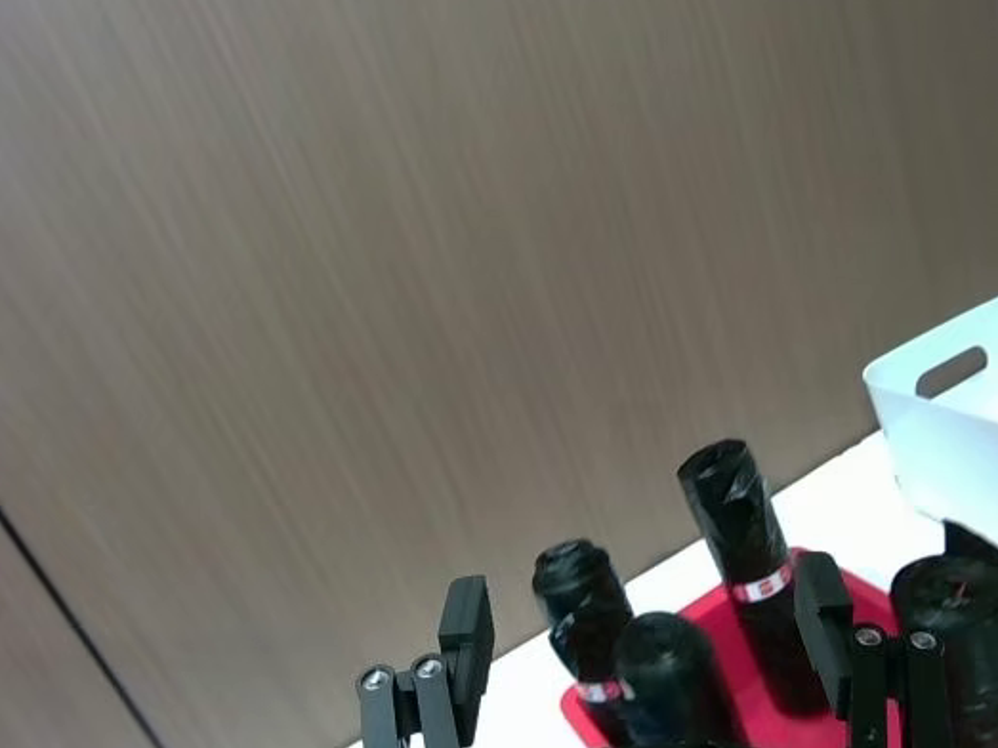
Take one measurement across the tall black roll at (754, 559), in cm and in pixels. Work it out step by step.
Real size: about 16.1 cm
Opposite edges: (708, 448), (817, 710)
Apparent size = sqrt((817 - 708)^2 + (710 - 448)^2) = 284 px
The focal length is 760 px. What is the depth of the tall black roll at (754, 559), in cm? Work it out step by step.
Depth = focal length * real size / apparent size = 760 * 16.1 / 284 = 43.1 cm
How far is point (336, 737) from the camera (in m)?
0.521
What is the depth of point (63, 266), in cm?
42.0
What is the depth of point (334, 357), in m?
0.489
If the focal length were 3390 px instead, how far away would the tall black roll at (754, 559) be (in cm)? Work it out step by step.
Depth = focal length * real size / apparent size = 3390 * 16.1 / 284 = 192.2 cm
